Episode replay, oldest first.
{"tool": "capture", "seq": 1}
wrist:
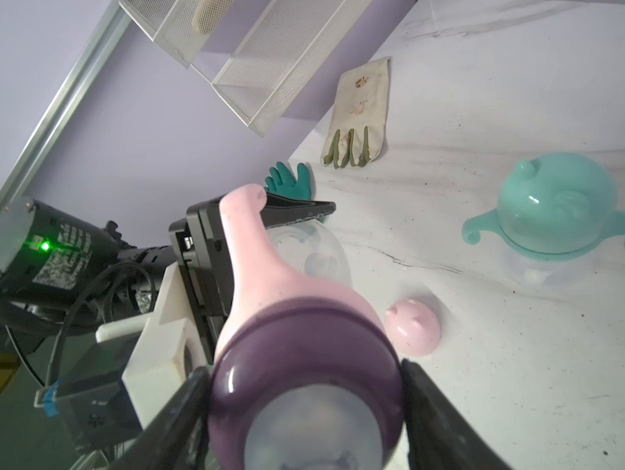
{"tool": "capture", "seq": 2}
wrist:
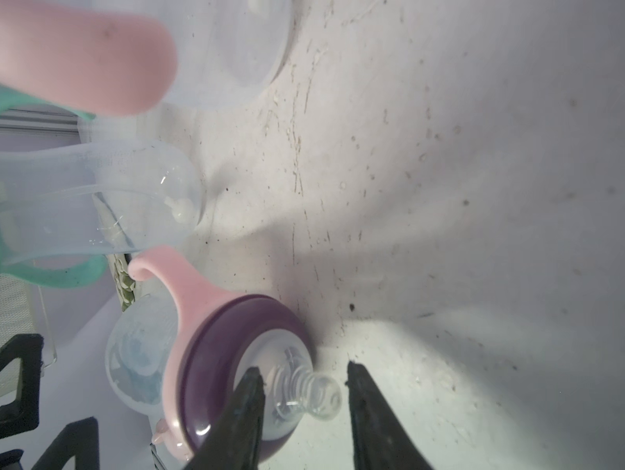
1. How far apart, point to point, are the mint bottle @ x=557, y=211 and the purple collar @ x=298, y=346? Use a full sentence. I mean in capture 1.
The distance from the mint bottle @ x=557, y=211 to the purple collar @ x=298, y=346 is 20.8 cm.
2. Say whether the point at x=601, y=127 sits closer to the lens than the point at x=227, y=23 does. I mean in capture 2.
yes
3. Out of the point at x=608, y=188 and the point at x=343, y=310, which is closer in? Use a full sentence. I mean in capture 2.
Between the point at x=608, y=188 and the point at x=343, y=310, the one more in the foreground is the point at x=608, y=188.
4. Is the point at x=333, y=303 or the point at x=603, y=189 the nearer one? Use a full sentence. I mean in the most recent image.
Between the point at x=333, y=303 and the point at x=603, y=189, the one more in the foreground is the point at x=603, y=189.
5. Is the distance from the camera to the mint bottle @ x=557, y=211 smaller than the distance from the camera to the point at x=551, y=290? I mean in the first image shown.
yes
